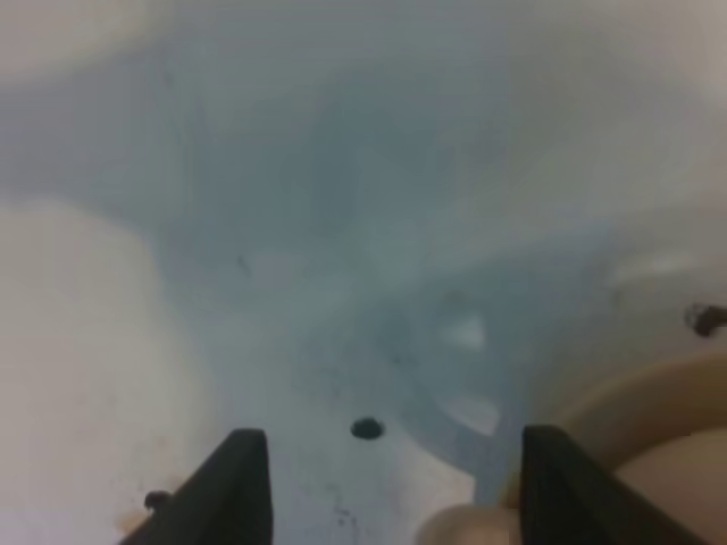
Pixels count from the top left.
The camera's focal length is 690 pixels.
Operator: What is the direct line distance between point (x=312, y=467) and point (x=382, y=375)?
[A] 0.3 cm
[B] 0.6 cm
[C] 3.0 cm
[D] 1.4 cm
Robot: [C] 3.0 cm
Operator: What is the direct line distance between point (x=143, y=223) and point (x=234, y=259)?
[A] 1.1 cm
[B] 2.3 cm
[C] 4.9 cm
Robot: [B] 2.3 cm
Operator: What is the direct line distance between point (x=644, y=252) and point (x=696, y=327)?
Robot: 2.0 cm.
